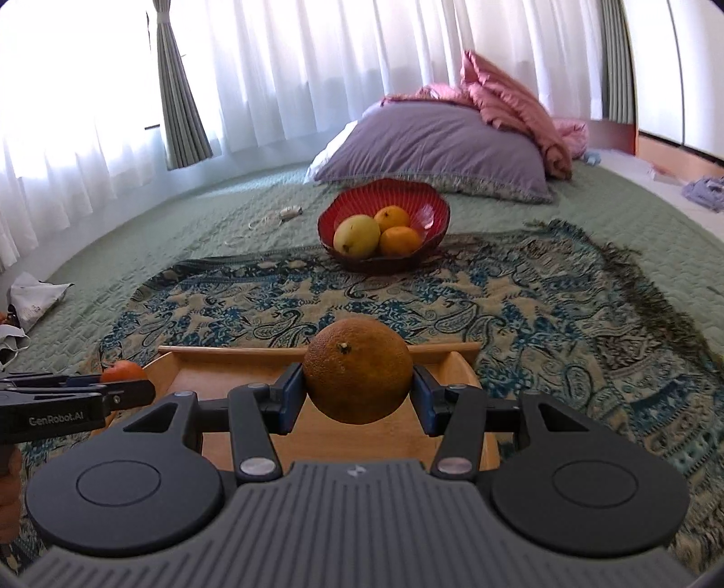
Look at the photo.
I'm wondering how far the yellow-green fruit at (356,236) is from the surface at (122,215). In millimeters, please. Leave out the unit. 1359
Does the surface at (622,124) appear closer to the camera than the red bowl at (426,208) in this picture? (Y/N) N
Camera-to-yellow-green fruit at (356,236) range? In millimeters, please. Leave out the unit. 501
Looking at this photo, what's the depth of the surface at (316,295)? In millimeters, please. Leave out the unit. 468
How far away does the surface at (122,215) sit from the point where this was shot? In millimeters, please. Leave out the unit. 1268
